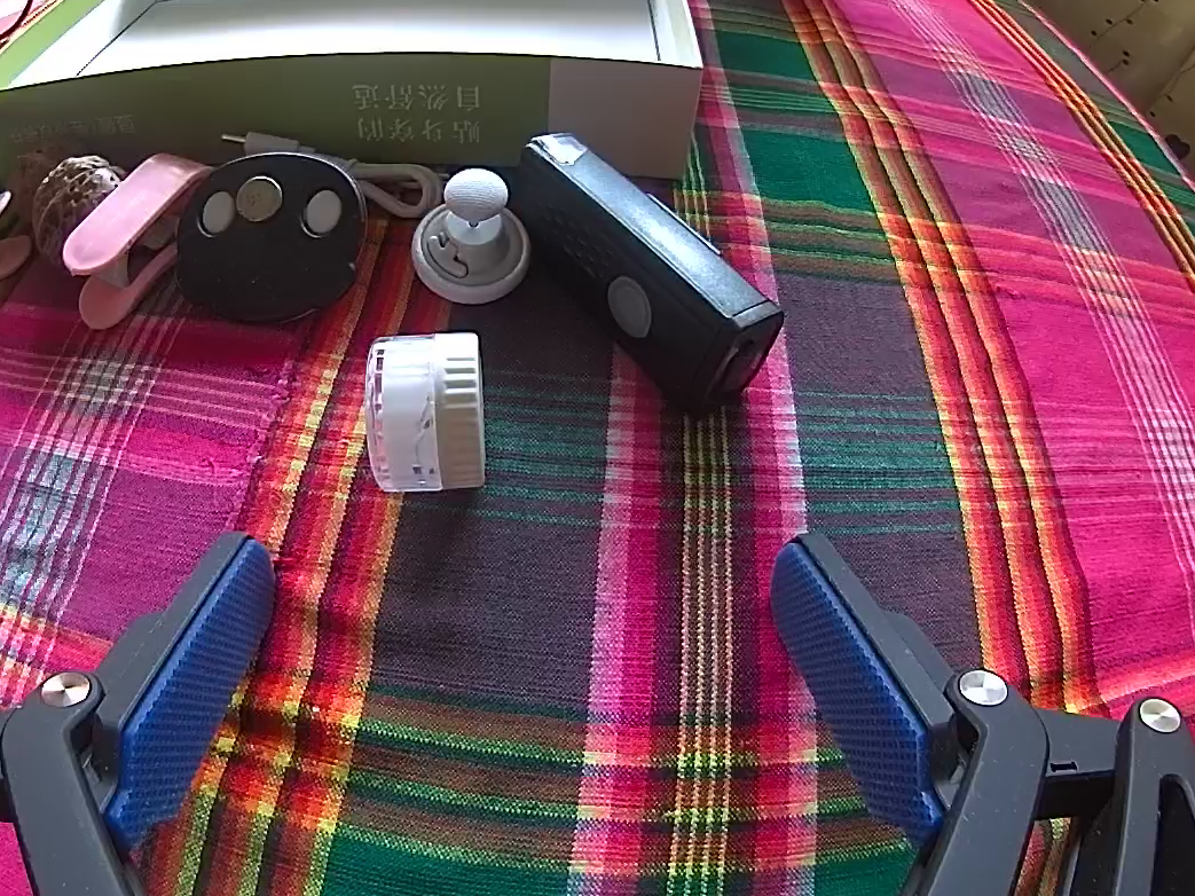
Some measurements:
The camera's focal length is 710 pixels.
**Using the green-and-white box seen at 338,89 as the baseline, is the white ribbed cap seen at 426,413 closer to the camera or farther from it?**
closer

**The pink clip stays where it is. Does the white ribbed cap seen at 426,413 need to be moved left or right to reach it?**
left

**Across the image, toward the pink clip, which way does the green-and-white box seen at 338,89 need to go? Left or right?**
left

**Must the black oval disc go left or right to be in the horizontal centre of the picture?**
right

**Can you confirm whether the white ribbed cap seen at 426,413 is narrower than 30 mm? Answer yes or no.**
Yes.

